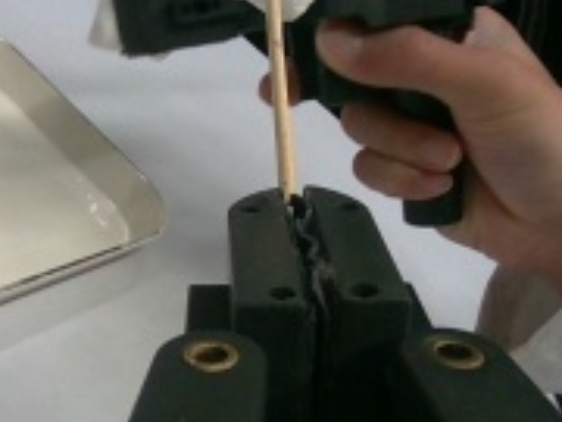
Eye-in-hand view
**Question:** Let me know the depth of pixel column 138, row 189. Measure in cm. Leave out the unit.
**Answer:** 29.1

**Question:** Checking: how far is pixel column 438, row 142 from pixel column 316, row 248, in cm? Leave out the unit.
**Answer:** 17.3

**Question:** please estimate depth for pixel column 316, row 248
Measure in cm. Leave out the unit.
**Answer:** 9.8

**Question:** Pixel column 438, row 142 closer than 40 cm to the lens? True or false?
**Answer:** True.

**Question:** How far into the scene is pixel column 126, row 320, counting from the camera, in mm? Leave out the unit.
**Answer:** 250

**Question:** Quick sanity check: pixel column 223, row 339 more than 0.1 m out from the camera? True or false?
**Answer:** False.

